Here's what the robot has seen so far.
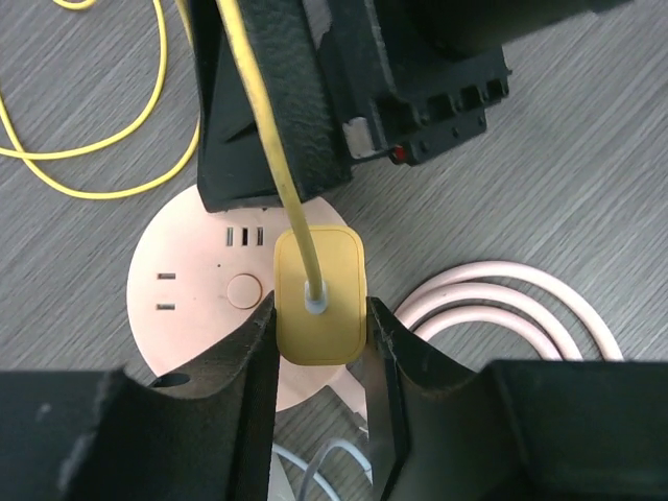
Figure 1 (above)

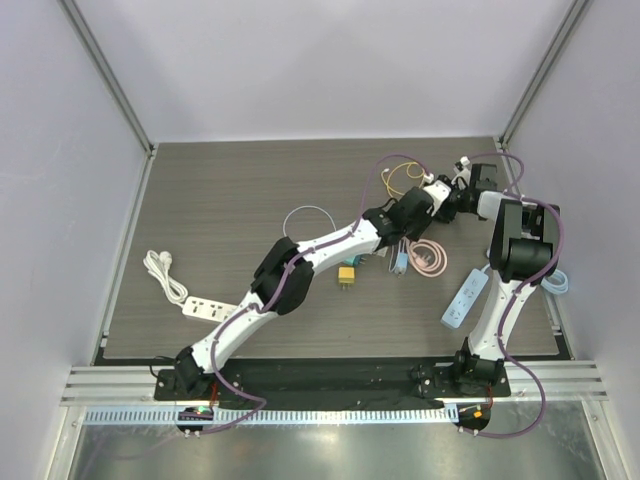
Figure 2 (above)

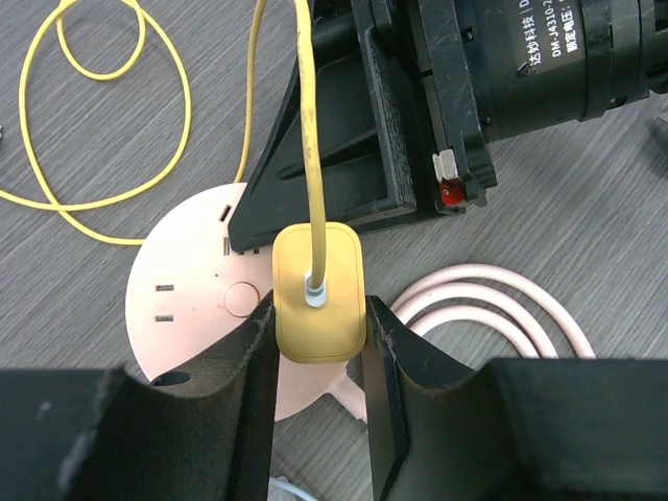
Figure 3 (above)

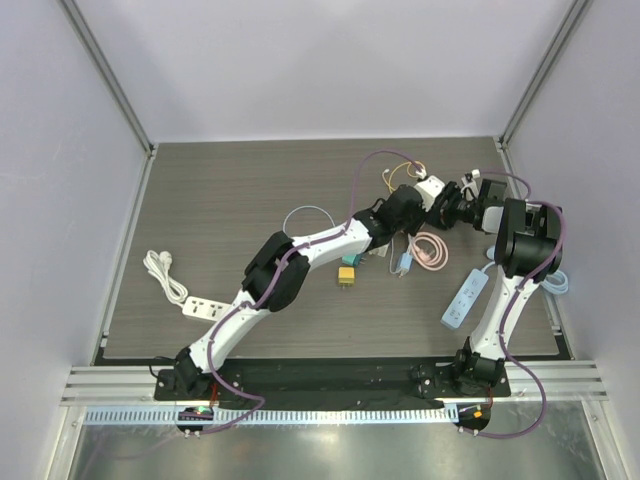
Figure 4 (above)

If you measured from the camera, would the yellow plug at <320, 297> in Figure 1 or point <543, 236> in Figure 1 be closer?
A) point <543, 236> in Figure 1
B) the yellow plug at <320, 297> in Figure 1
B
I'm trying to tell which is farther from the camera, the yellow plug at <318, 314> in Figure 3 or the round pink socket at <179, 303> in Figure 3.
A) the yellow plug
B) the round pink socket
B
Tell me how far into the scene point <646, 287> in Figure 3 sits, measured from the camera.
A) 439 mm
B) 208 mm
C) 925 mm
B
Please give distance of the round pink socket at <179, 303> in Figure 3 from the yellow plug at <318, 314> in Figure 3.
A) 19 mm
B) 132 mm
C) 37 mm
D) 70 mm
D
